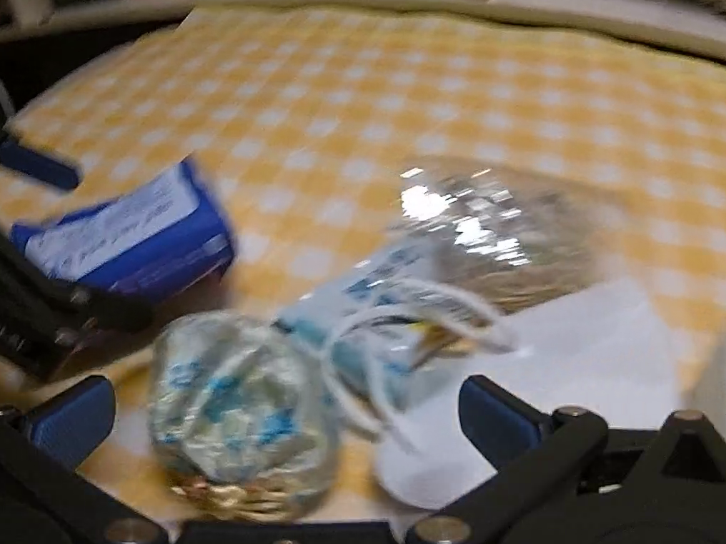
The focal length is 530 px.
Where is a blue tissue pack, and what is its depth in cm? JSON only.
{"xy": [162, 237], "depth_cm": 23.2}
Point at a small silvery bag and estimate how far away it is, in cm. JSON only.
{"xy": [241, 414], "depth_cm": 18.5}
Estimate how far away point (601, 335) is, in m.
0.20
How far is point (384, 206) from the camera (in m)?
0.30
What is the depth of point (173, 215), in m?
0.24
